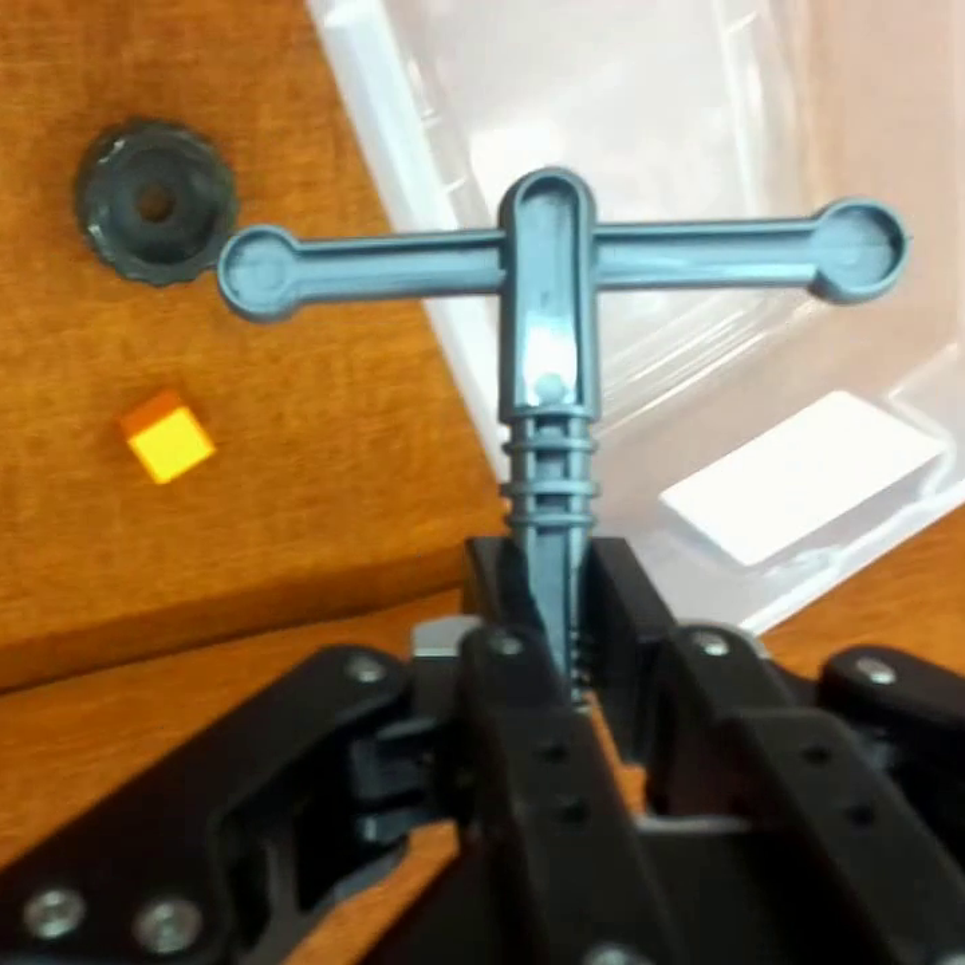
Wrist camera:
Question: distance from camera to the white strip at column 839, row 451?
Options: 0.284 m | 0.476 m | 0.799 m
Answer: 0.476 m

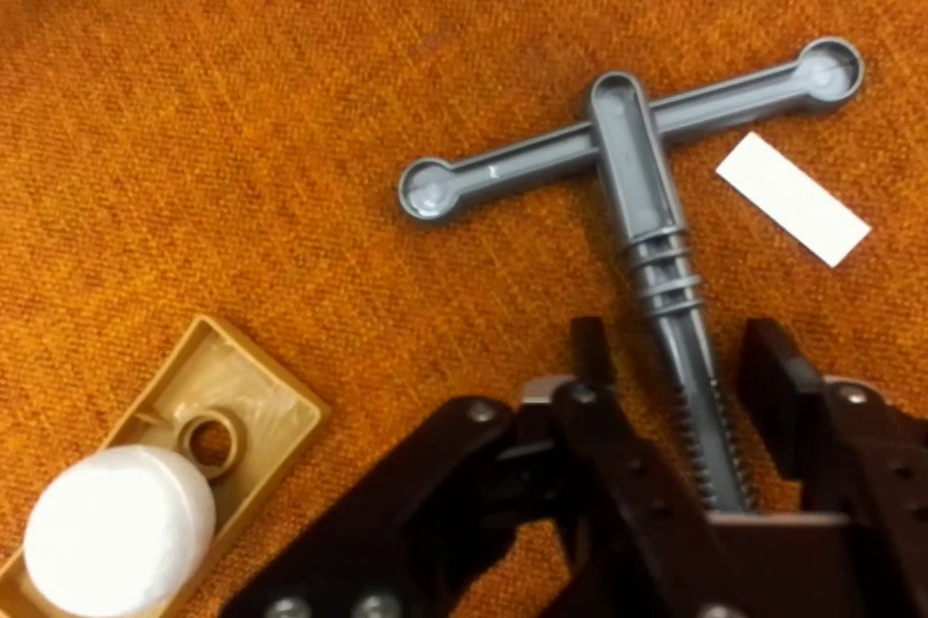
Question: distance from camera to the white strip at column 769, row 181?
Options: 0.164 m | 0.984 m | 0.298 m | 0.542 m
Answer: 0.164 m

